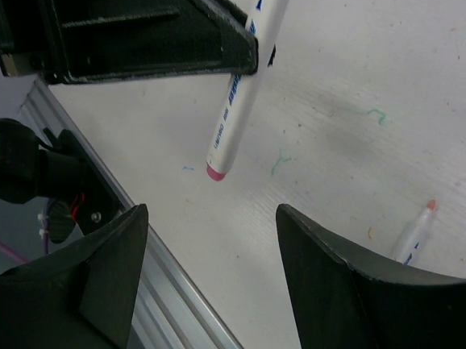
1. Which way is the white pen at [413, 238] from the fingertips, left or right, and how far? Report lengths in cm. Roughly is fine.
14 cm to the right
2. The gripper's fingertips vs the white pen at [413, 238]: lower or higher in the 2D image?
higher
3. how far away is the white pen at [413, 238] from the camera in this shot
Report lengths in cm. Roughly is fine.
22 cm
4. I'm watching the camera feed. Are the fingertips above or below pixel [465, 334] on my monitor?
above
